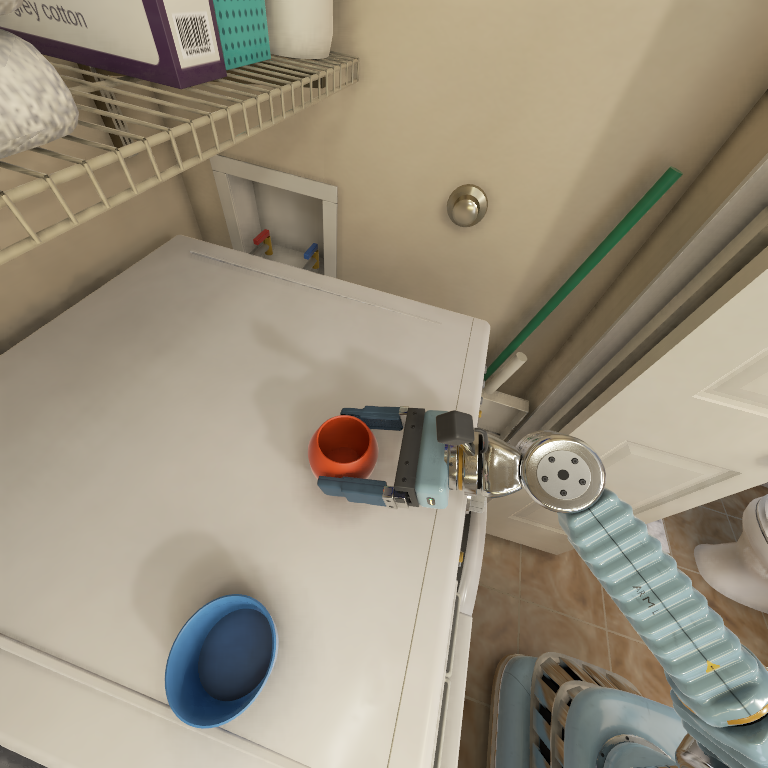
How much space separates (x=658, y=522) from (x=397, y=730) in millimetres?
1727

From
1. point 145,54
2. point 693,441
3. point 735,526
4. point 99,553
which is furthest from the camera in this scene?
point 735,526

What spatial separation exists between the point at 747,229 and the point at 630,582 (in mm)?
497

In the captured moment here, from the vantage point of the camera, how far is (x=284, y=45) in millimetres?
435

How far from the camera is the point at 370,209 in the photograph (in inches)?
27.62

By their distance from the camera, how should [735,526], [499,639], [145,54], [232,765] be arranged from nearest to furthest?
[232,765] → [145,54] → [499,639] → [735,526]

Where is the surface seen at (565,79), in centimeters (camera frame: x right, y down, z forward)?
(26.7, -44.8, 47.7)

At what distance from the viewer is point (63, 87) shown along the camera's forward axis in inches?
7.65

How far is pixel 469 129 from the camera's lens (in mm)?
552

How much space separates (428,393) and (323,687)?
0.361m

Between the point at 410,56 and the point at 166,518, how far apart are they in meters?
0.734

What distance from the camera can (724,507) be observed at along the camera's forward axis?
155.7cm

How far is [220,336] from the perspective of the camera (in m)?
0.534

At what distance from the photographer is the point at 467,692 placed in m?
1.041

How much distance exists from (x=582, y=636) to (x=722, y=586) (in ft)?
2.189

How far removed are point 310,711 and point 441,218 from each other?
0.762 m

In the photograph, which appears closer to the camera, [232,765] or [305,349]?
[232,765]

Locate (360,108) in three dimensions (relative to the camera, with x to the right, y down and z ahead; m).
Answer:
(-0.042, -0.487, 0.574)

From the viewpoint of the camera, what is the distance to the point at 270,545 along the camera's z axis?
0.357 m

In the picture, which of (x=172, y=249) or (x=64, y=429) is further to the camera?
(x=172, y=249)

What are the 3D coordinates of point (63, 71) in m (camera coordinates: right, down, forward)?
(-0.504, -0.492, 0.511)

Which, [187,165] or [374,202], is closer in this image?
[187,165]

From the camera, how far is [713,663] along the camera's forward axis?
25.4 centimetres
